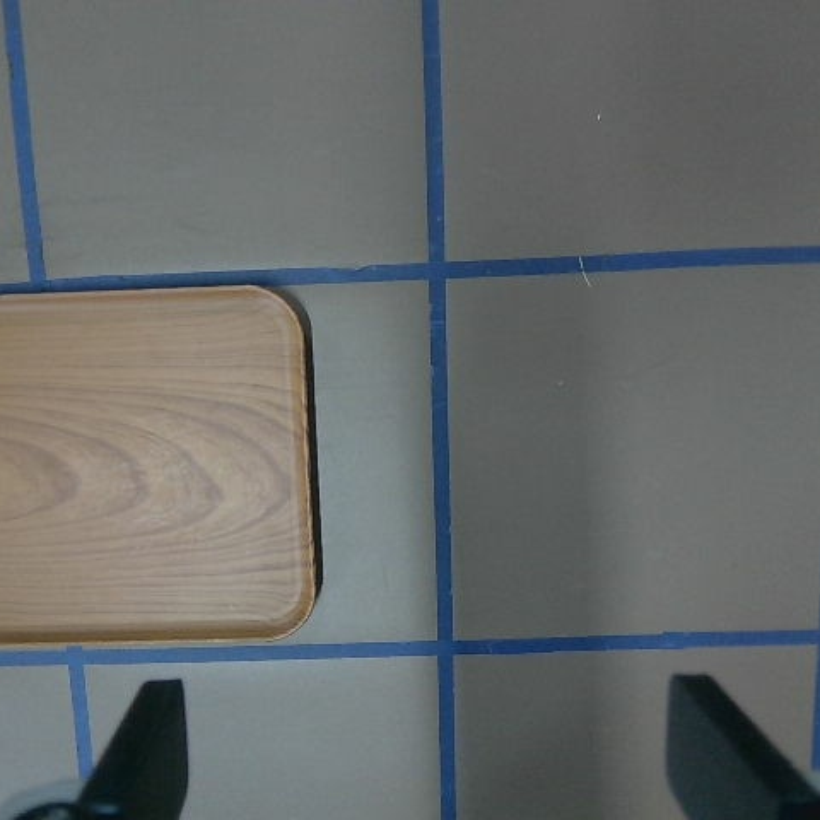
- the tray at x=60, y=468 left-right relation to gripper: left
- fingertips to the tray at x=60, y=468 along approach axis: 34.0 centimeters
